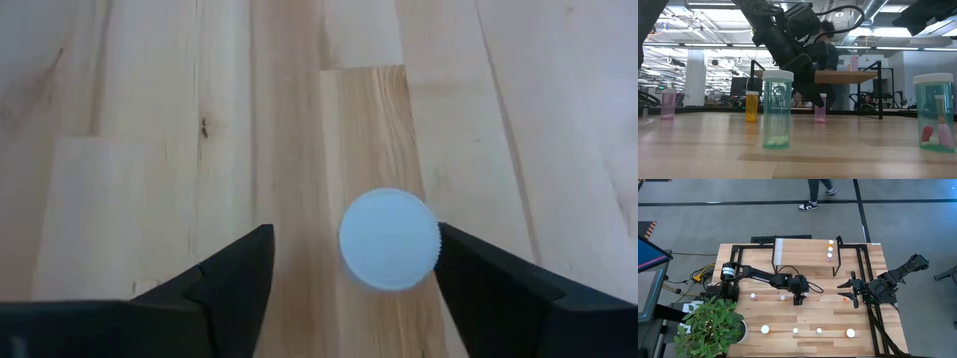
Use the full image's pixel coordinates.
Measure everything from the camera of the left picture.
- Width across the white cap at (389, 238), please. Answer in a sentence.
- The true width of the white cap at (389, 238) is 2.6 cm.
